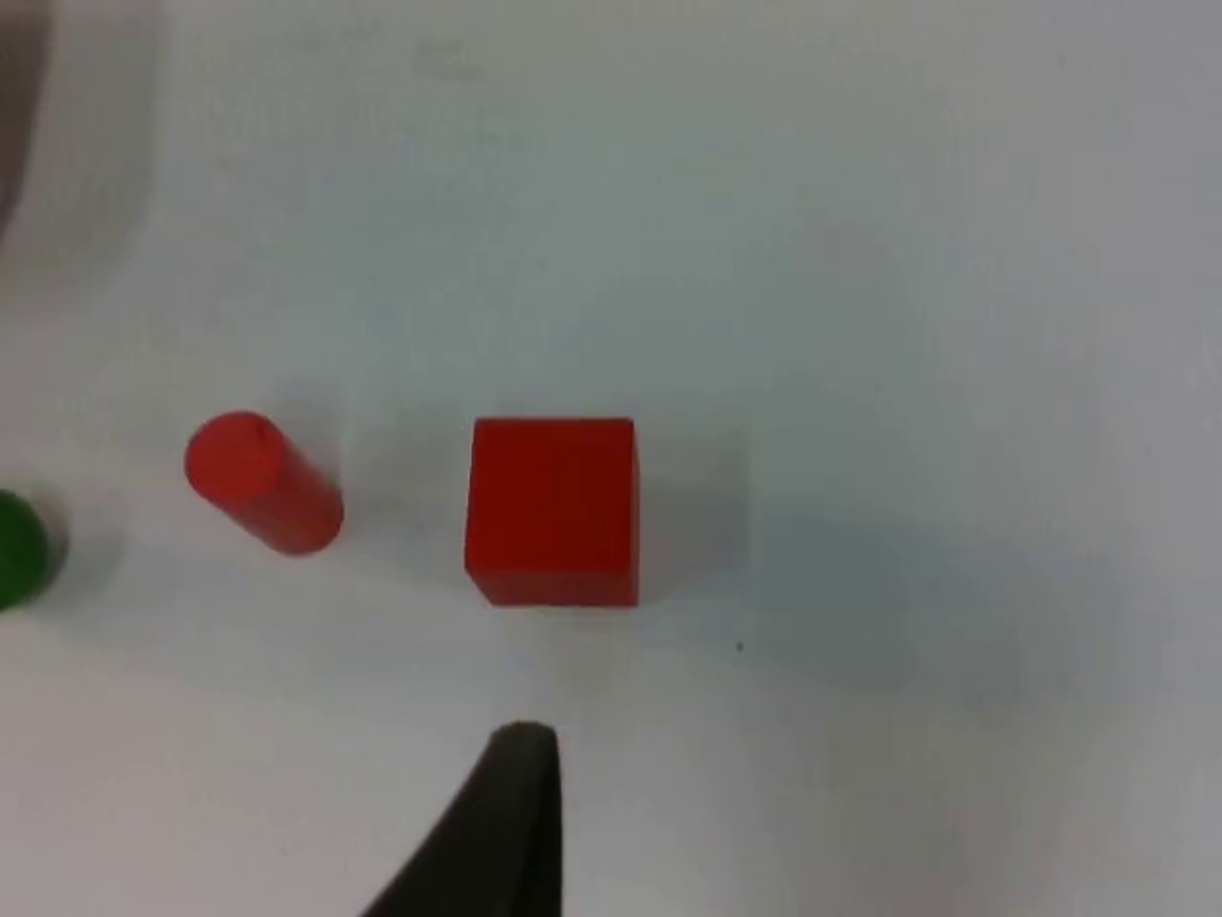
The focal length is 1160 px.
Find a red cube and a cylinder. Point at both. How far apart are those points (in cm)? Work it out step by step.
Red cube: at (550, 512), depth: about 32.6 cm
Cylinder: at (260, 484), depth: about 32.8 cm
Offset in the image plane: about 8.2 cm
Depth offset = 32.8 - 32.6 = 0.2 cm
Total distance = sqrt(offset in the image plane^2 + depth offset^2) = sqrt(8.2^2 + 0.2^2) = 8.2 cm
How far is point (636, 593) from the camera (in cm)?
35.8
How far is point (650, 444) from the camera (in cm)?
38.7
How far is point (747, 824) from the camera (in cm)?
34.4
